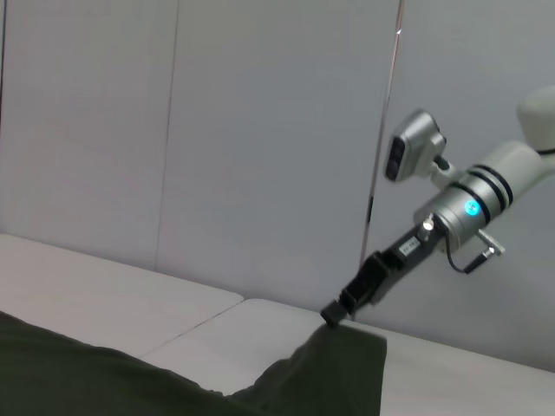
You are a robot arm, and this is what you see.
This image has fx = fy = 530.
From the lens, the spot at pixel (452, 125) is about 723 millimetres away.
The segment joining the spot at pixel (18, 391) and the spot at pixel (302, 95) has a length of 536 millimetres.
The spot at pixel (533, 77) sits 681 millimetres from the camera.
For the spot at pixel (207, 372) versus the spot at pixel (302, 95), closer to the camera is the spot at pixel (207, 372).
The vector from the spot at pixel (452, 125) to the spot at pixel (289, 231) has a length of 287 millimetres.
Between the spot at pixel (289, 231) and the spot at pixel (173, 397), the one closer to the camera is the spot at pixel (173, 397).
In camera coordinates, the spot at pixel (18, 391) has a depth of 503 millimetres.
